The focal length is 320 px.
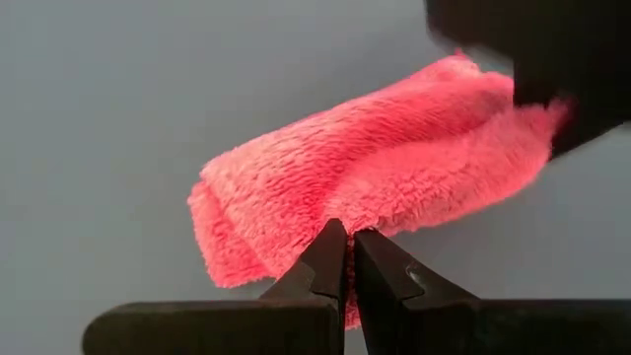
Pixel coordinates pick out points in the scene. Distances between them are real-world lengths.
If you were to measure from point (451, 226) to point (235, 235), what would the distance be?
104 mm

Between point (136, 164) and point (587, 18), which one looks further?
point (136, 164)

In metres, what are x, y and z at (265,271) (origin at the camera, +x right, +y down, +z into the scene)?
(-0.019, 0.032, 0.113)

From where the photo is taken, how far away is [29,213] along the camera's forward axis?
13.6cm

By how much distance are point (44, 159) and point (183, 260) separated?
0.079 metres

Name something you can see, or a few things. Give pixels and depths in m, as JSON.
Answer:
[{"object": "towel", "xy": [347, 219], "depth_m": 0.101}]

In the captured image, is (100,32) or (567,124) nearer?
(567,124)

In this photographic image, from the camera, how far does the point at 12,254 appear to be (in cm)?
13.1

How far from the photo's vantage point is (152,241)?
13.9 cm

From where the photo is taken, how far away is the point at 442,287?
62mm

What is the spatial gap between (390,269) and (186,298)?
0.101m

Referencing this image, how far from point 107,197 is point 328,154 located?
10.4 centimetres

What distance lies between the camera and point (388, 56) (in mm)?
180

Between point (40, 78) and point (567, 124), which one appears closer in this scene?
point (567, 124)

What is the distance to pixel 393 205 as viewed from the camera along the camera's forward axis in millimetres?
103

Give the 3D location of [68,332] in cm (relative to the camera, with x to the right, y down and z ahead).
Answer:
(-9.9, 6.0, 12.5)

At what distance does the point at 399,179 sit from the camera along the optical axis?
0.351 ft

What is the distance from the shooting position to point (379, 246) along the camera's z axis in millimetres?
83
